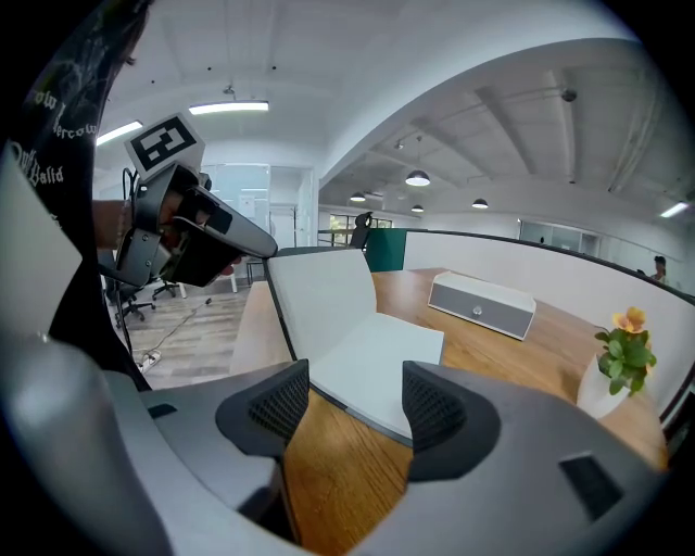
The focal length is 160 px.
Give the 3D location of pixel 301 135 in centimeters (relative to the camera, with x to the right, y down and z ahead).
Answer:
(-108.2, -315.2, 275.5)

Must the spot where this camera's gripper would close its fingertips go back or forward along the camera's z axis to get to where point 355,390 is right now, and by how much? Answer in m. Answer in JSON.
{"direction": "forward", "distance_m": 0.066}

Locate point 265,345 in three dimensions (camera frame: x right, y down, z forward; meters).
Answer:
(-0.141, 0.105, 0.240)

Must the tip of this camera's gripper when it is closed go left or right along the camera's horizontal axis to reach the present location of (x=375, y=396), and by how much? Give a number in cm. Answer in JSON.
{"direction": "right", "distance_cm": 3.4}

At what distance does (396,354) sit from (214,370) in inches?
57.31

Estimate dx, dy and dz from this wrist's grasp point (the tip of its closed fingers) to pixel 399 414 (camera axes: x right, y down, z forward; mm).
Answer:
(57, 87, 35)

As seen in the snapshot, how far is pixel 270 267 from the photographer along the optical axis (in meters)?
0.173

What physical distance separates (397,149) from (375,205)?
85.46 inches

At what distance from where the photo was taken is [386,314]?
0.369 m

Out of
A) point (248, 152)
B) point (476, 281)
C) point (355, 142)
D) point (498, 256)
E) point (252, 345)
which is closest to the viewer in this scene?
point (252, 345)

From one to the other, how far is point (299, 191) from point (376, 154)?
2309 mm

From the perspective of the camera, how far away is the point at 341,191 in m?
4.995

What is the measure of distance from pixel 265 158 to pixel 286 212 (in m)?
1.861

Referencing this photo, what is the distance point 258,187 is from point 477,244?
386.7 cm

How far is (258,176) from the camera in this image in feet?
9.372

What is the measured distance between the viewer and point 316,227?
3.644 m

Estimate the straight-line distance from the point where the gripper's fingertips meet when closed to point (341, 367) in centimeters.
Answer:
11.7

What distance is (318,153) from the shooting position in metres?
3.056

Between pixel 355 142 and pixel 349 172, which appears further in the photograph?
pixel 349 172

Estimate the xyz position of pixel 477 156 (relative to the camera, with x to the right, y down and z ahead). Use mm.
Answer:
(3300, -3289, 3060)

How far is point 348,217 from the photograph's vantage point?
520.1cm

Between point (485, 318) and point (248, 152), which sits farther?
point (248, 152)

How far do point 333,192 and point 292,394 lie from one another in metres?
5.666

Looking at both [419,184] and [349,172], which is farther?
[349,172]

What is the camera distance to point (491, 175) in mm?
3632

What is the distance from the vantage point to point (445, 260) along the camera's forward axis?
3.108 feet

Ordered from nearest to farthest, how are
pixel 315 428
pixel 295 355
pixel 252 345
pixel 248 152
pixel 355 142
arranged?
pixel 315 428 → pixel 295 355 → pixel 252 345 → pixel 355 142 → pixel 248 152
